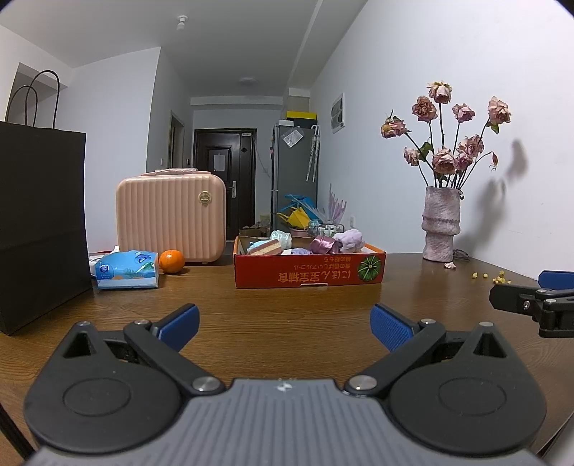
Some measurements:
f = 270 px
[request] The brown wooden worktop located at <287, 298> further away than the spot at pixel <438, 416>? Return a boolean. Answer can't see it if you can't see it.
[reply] true
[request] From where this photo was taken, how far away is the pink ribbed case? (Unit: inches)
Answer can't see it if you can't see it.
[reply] 25.1 in
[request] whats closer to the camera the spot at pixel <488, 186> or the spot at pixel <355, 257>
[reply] the spot at pixel <355, 257>
